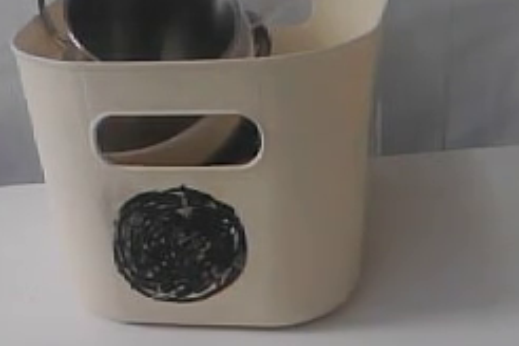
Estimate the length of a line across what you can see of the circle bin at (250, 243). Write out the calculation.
Actual size ≈ 15.8 cm
Edges: (32, 126), (367, 136)
Apparent size = sqrt((367 - 32)^2 + (136 - 126)^2) = 335 px
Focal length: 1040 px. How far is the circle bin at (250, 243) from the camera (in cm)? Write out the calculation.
Distance = focal length * actual size / apparent size = 1040 * 15.8 / 335 = 49.1 cm
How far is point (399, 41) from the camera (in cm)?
74.5
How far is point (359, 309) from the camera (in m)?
0.536
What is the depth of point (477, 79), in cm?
75.7
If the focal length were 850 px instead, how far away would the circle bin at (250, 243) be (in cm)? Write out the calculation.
Distance = focal length * actual size / apparent size = 850 * 15.8 / 335 = 40.1 cm
